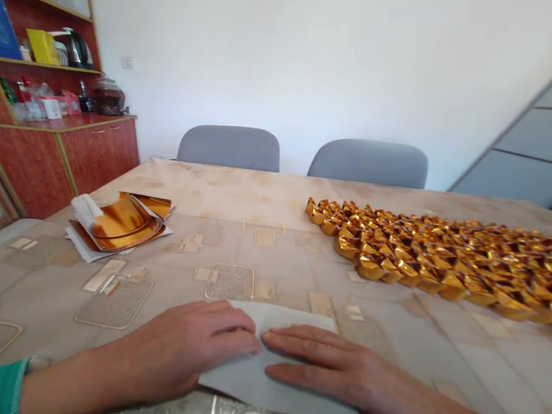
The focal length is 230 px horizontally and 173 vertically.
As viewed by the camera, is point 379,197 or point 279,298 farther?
point 379,197

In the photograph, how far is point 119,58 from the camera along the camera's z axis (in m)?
1.228

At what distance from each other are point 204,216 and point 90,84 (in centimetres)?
172.5

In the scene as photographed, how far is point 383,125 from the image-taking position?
167.0cm

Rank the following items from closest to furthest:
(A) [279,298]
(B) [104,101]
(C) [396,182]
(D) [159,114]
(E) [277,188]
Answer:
1. (A) [279,298]
2. (E) [277,188]
3. (C) [396,182]
4. (B) [104,101]
5. (D) [159,114]

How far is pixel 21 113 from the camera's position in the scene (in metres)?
0.855

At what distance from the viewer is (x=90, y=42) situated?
1.085 metres

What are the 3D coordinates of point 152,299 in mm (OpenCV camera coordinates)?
(-160, 161, 286)

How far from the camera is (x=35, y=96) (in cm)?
91.8

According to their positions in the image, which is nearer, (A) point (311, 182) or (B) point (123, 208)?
(B) point (123, 208)

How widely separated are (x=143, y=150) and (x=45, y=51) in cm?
93.6

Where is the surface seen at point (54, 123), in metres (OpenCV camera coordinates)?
(-1.267, -0.634, 1.028)

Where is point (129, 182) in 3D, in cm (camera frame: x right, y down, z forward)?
(-40.6, -8.8, 56.5)

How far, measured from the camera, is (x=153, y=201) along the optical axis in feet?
1.477

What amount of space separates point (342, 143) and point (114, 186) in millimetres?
772

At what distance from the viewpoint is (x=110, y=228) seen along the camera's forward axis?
1.098ft

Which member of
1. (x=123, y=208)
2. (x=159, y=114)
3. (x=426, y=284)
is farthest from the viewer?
(x=159, y=114)

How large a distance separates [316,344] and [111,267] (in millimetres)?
287

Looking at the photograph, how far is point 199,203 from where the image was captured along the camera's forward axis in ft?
1.764

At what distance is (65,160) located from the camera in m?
0.950

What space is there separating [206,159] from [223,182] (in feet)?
0.699

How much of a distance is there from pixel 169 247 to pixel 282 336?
0.755ft

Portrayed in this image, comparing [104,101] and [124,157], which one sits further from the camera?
[124,157]
